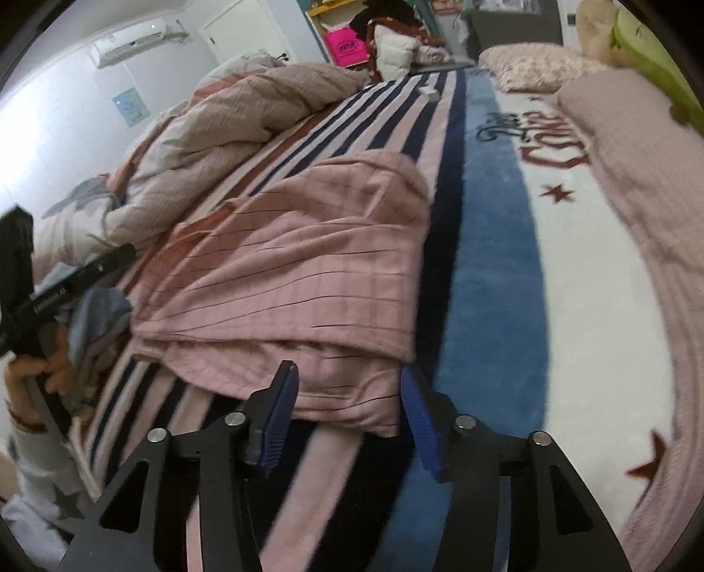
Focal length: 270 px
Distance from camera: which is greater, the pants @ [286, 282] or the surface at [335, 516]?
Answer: the pants @ [286, 282]
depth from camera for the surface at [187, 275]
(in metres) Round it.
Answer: around 0.21 m
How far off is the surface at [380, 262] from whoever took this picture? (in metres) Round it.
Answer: around 0.15 m
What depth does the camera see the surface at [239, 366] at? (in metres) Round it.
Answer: around 0.17 m
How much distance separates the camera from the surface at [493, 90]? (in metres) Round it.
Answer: around 0.42 m
